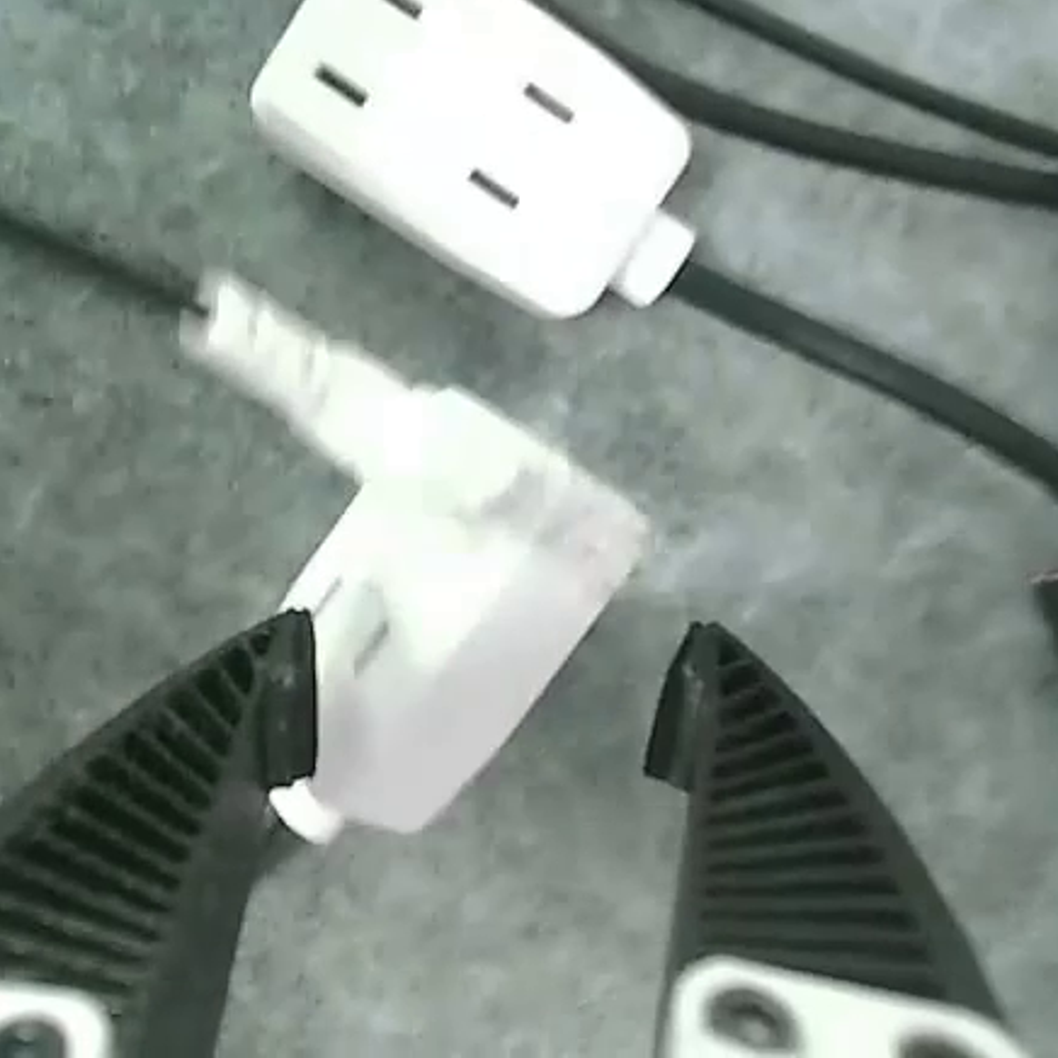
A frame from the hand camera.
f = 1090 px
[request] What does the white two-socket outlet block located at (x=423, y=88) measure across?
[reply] 3.0 centimetres
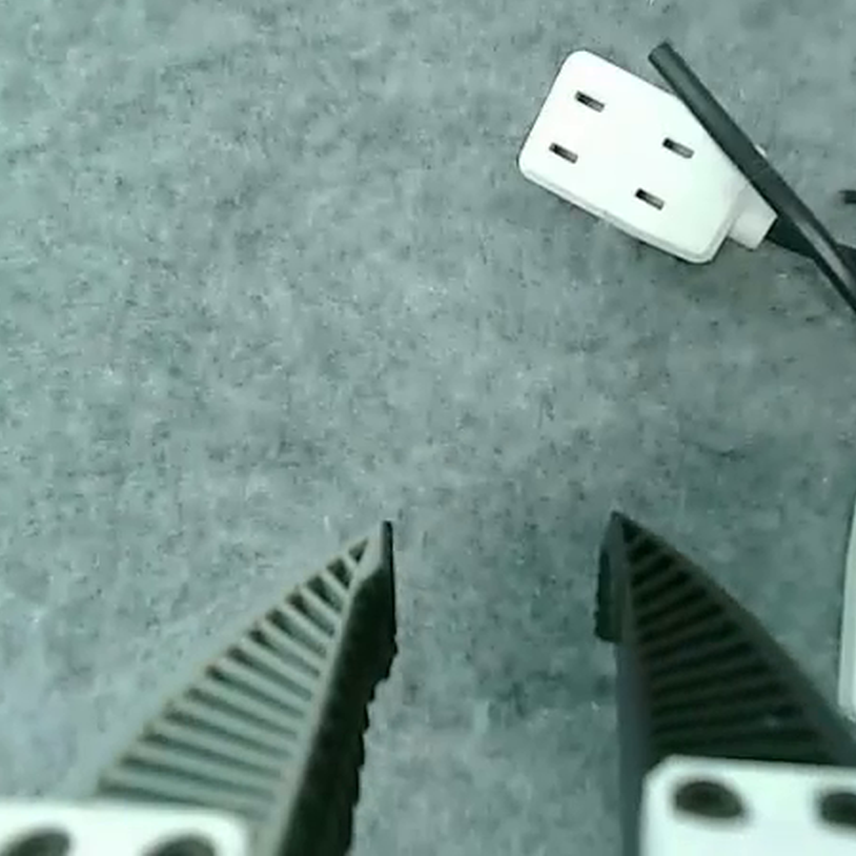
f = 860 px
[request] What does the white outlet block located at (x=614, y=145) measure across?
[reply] 2.7 centimetres
